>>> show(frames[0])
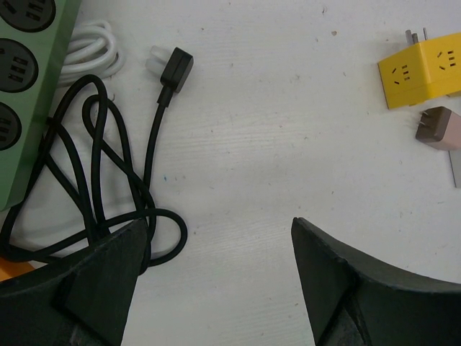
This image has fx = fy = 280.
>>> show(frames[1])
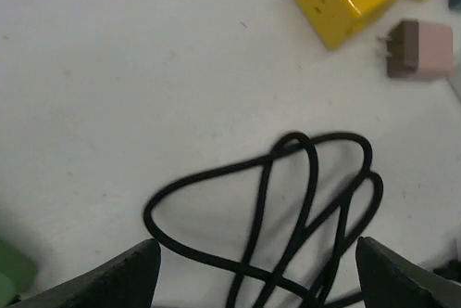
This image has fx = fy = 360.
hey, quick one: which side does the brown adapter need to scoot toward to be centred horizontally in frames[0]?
left
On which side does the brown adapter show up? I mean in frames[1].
right
